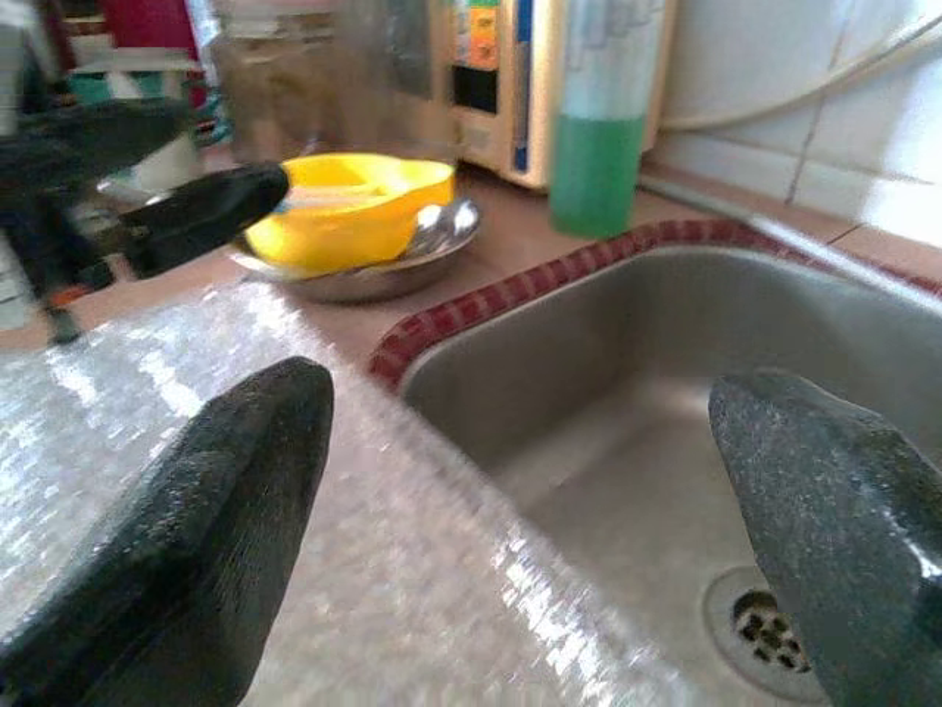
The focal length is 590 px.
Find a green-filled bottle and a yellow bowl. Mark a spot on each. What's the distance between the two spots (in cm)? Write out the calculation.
Green-filled bottle: at (610, 47), depth ~ 34.6 cm
Yellow bowl: at (361, 231), depth ~ 31.7 cm
Offset across the image ~ 18.1 cm
Depth offset = 34.6 - 31.7 = 2.9 cm
Total distance = sqrt(offset across the image**2 + depth offset**2) = sqrt(18.1**2 + 2.9**2) = 18.3 cm
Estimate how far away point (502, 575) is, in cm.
16.3
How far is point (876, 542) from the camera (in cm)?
6.3
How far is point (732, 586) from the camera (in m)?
0.36
